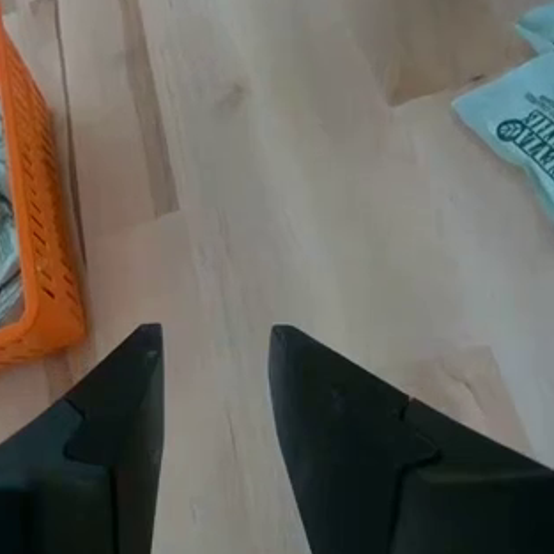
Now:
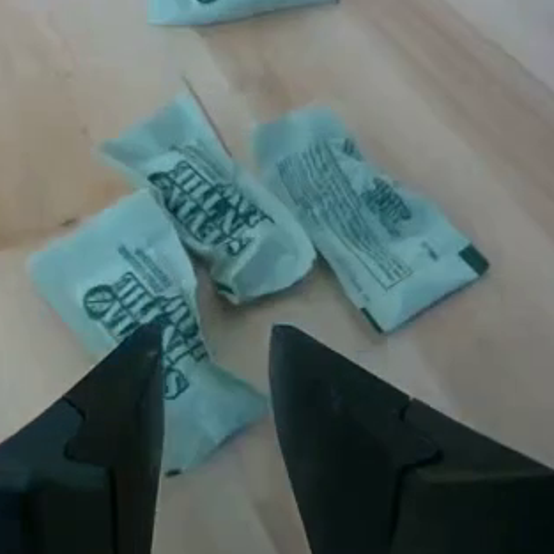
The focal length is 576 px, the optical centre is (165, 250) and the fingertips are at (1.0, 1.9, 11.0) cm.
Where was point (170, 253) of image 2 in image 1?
out of view
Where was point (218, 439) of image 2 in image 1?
out of view
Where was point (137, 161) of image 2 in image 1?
[544, 31]
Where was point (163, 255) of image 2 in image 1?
out of view
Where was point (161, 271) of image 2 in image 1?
out of view
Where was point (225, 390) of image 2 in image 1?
out of view
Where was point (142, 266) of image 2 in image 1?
[547, 106]
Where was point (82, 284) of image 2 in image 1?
[495, 118]
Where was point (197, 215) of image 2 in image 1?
out of view
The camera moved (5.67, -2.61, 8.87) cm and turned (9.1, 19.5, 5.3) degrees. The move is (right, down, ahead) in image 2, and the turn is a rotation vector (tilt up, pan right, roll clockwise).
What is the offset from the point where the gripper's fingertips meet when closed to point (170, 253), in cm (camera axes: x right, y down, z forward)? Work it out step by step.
Same point in image 1: out of view, so can't triangulate
Depth ≈ 13.3 cm
Right of the camera = (x - centre x) × depth / focal length = (170 - 165) × 13.3 / 576 = 0.1 cm
Down from the camera = (y - centre y) × depth / focal length = (253 - 250) × 13.3 / 576 = 0.1 cm
Offset = (right, down, depth) - fingertips = (0.1, 0.1, 13.3) - (1.0, 1.9, 11.0) = (-0.9, -1.8, 2.3) cm
Between the fingers? no
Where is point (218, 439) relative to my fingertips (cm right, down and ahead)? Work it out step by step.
Same point in image 1: out of view, so can't triangulate
Depth ≈ 11.6 cm
Right of the camera = (x - centre x) × depth / focal length = (218 - 165) × 11.6 / 576 = 1.1 cm
Down from the camera = (y - centre y) × depth / focal length = (439 - 250) × 11.6 / 576 = 3.8 cm
Offset = (right, down, depth) - fingertips = (1.1, 3.8, 11.6) - (1.0, 1.9, 11.0) = (0.1, 1.9, 0.6) cm
Between the fingers? no
